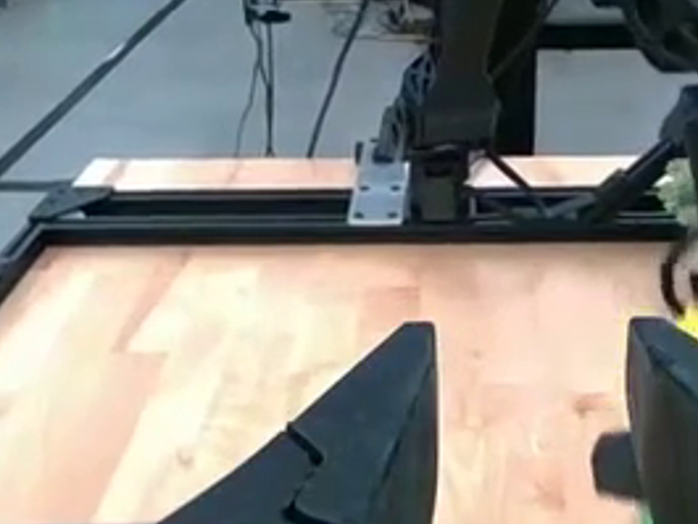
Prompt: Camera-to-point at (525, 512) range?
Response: 50.9cm.

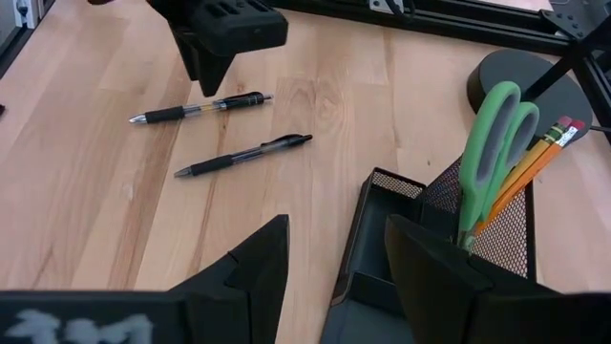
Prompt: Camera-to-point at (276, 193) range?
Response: 30.0cm.

